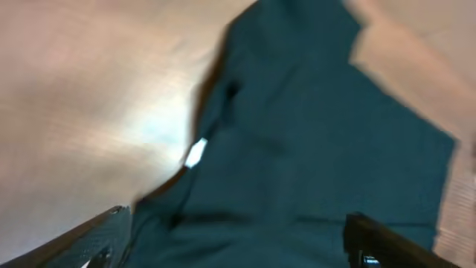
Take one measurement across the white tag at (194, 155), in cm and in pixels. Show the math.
Actual span ≈ 3.9 cm
Edges: (189, 167), (202, 138)
Apparent span = √((202 - 189)² + (167 - 138)²) = 32 px
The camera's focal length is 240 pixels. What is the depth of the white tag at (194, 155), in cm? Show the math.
Depth = focal length · actual span / apparent span = 240 · 3.9 / 32 = 29.2 cm
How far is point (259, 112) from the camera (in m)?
0.330
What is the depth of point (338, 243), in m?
0.391
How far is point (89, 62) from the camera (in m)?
0.249
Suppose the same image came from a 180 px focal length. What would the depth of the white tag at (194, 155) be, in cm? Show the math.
Depth = focal length · actual span / apparent span = 180 · 3.9 / 32 = 21.9 cm
